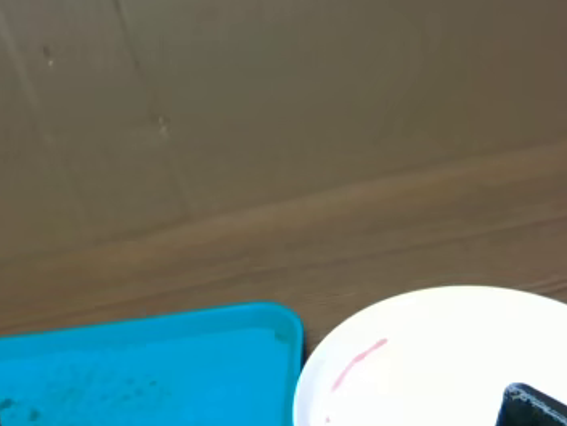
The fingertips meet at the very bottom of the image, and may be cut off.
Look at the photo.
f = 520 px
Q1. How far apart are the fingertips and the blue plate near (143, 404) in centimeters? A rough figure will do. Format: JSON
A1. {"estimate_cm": 31}

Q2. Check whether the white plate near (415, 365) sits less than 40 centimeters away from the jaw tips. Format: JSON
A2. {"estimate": true}

